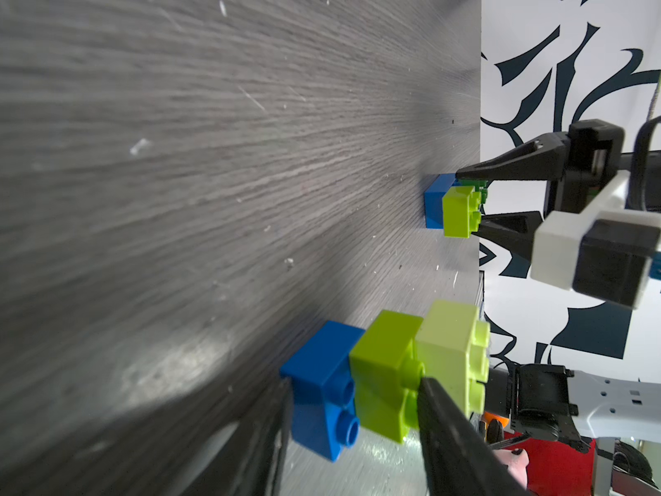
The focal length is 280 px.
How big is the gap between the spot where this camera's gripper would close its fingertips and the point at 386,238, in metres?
0.083

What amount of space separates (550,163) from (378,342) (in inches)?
7.41

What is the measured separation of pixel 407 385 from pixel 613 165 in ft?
0.668

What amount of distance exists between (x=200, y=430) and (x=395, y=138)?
0.490 ft

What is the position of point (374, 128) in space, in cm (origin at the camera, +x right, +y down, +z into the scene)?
(2.2, -5.5, 13.3)

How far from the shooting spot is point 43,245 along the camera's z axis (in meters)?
0.045

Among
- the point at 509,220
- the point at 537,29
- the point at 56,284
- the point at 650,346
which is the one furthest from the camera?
the point at 650,346

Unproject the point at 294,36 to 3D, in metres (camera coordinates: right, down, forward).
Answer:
(-0.011, -0.061, 0.084)

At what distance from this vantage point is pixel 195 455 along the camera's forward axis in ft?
0.228

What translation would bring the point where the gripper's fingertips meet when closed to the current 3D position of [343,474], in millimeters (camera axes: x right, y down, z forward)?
(1, 53, 37)

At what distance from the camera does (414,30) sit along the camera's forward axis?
0.171 m

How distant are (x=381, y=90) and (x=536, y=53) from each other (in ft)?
1.893

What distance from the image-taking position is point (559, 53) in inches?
18.79

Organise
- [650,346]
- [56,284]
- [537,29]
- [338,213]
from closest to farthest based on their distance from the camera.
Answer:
1. [56,284]
2. [338,213]
3. [537,29]
4. [650,346]

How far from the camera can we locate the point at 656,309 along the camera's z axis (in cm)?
53.8

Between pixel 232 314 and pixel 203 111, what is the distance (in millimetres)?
47

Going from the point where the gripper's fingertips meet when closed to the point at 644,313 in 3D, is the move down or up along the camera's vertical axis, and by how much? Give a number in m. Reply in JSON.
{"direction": "down", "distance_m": 0.081}

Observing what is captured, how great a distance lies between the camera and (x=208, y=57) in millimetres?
63

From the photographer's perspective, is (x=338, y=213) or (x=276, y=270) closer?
(x=276, y=270)

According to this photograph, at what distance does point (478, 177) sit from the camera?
0.204 meters

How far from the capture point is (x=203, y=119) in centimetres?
6.3

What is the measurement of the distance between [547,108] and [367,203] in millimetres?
611

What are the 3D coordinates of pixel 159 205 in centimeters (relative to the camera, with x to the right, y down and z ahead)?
(-3.4, -0.8, 5.7)

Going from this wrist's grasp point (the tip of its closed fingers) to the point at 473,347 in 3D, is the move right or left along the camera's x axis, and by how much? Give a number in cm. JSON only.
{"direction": "right", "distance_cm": 4.4}

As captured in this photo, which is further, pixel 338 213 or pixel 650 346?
pixel 650 346

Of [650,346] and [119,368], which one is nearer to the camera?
[119,368]

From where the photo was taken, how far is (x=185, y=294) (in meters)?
0.064
